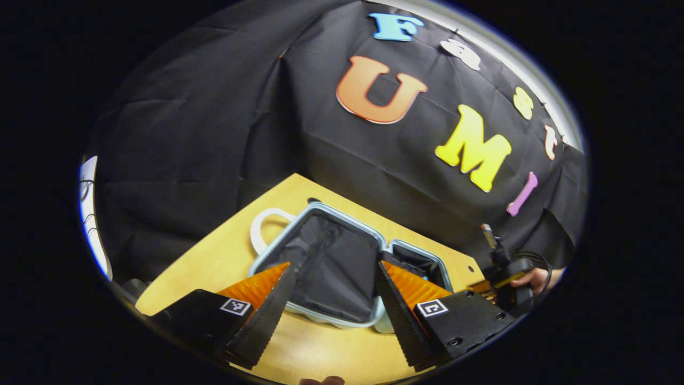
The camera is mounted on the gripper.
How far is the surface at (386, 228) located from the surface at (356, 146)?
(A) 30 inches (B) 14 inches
B
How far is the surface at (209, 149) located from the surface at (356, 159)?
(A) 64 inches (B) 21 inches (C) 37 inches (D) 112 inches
B
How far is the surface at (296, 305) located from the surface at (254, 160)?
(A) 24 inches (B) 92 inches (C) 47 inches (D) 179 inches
A
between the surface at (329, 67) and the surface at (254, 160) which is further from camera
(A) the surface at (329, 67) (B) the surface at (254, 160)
B
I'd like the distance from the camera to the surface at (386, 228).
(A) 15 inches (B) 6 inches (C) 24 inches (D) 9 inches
C
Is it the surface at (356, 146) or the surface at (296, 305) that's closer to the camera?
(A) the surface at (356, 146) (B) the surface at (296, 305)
B
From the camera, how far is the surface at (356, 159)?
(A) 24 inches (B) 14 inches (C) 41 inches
A
